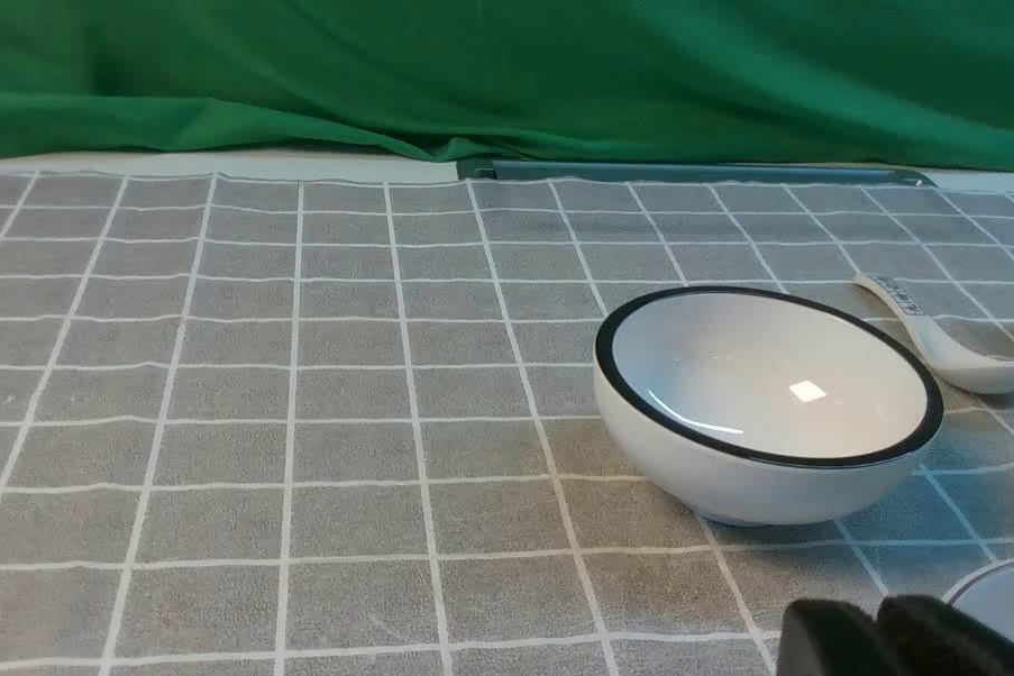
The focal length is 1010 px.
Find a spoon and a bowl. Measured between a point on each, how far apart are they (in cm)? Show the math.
Spoon: at (983, 374), depth ~ 42.2 cm
Bowl: at (773, 408), depth ~ 36.7 cm
Gap across the image ~ 10.4 cm
Depth gap = 42.2 - 36.7 = 5.5 cm
Distance = sqrt(gap across the image**2 + depth gap**2) = sqrt(10.4**2 + 5.5**2) = 11.8 cm
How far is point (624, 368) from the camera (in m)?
0.343
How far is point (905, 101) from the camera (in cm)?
63.9
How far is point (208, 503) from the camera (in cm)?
33.9
